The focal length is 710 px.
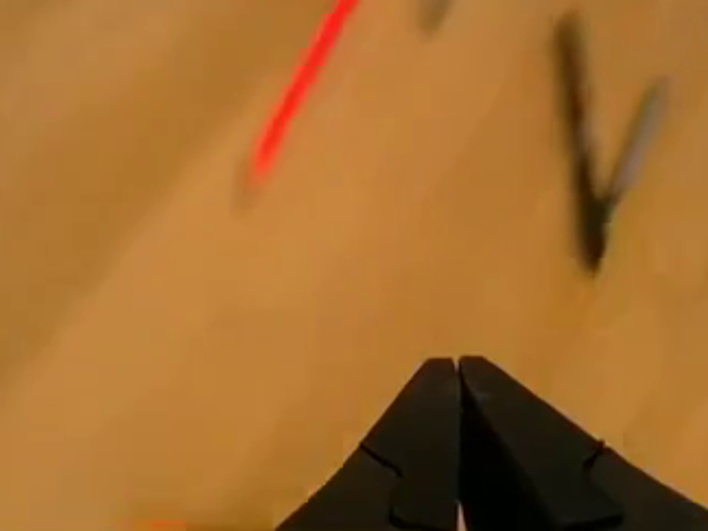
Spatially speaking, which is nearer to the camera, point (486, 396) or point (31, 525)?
point (486, 396)

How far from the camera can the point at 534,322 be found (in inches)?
13.11

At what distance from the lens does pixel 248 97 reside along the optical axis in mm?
328

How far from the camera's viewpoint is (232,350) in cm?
29.9

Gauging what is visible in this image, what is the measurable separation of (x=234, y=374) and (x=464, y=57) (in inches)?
7.67

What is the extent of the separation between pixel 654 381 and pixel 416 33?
0.209 metres

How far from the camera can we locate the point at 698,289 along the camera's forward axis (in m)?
0.358

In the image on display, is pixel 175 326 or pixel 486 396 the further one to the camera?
pixel 175 326

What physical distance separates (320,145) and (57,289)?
0.129m

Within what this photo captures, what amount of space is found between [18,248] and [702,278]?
0.325 metres

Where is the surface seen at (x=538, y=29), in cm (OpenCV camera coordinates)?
(9.9, -12.6, 37.5)

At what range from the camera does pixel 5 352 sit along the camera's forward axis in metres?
0.279

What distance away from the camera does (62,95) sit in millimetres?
309

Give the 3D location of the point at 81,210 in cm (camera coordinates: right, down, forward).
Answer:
(-11.3, -2.3, 29.9)

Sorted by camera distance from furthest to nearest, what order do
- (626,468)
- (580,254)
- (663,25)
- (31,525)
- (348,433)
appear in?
(663,25), (580,254), (348,433), (31,525), (626,468)

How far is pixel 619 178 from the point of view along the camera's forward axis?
1.187 feet

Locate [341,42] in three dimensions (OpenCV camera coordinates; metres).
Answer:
(-0.005, -0.108, 0.346)

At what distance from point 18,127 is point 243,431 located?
6.21 inches

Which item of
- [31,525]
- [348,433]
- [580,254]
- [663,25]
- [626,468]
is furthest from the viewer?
[663,25]

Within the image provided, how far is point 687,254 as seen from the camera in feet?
1.186

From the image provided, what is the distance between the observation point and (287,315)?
308 millimetres

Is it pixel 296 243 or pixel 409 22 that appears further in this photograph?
pixel 409 22

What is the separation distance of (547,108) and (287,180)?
0.143 m
